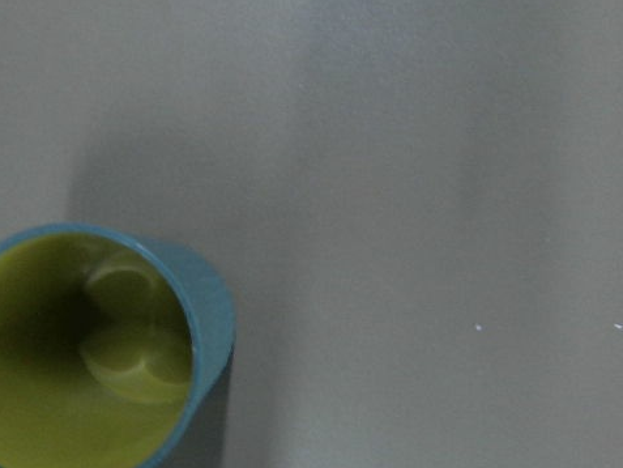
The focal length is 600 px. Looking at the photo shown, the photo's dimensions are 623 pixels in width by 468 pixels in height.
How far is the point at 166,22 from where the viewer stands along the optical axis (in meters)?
0.275

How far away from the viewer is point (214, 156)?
0.898 ft

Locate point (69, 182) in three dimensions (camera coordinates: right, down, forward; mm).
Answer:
(-111, -24, 274)

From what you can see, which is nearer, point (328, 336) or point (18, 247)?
point (18, 247)

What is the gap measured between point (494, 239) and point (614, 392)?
0.085m

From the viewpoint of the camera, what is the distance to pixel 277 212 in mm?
273

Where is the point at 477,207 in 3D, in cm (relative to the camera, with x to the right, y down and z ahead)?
(7.4, -1.2, 27.3)

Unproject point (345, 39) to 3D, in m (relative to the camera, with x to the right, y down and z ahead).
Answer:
(0.015, -0.088, 0.275)

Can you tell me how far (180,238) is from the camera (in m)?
0.273

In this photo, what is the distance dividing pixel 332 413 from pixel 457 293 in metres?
0.078

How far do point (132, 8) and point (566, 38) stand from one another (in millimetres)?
196

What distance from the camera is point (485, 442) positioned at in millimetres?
270

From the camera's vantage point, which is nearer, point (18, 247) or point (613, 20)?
point (18, 247)

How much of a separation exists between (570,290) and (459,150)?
79 mm

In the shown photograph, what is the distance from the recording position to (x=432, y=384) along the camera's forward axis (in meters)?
0.271

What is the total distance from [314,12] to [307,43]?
1.5cm

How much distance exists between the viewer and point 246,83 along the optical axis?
0.274 metres

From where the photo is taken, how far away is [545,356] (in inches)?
10.66

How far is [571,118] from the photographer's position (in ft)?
0.895

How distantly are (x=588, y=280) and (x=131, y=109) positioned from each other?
0.219 m

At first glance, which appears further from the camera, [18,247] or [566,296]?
[566,296]
